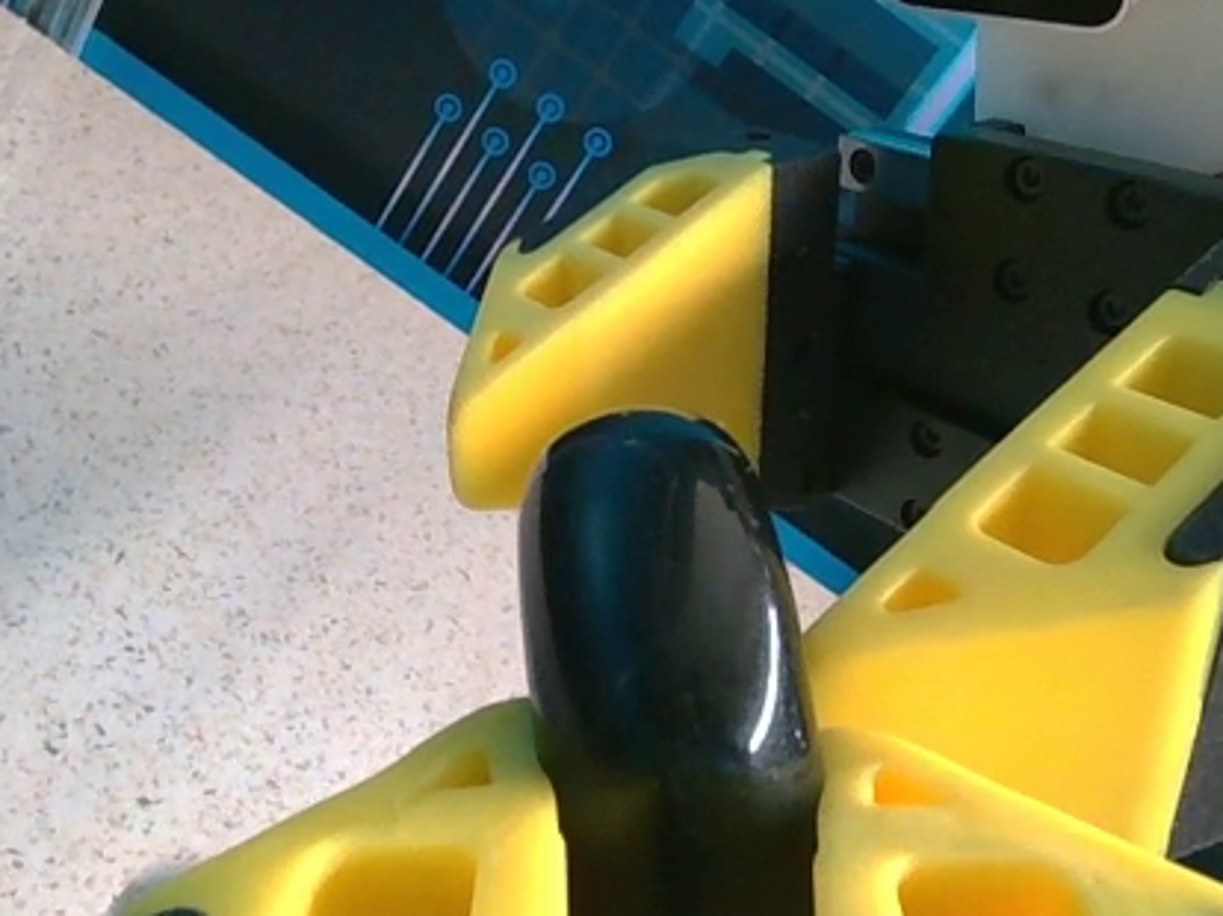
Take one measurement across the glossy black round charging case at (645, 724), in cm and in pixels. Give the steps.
True size ≈ 1.9 cm
Edge pixels: (535, 740), (807, 702)
Apparent size = √((807 − 535)² + (740 − 702)²) = 275 px
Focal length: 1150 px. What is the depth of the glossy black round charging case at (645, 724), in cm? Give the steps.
Depth = focal length × true size ÷ apparent size = 1150 × 1.9 ÷ 275 = 7.9 cm
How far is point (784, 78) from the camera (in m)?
0.690
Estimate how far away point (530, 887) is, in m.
0.065
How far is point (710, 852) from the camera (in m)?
0.074
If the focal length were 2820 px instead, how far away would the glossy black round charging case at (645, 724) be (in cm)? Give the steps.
Depth = focal length × true size ÷ apparent size = 2820 × 1.9 ÷ 275 = 19.5 cm
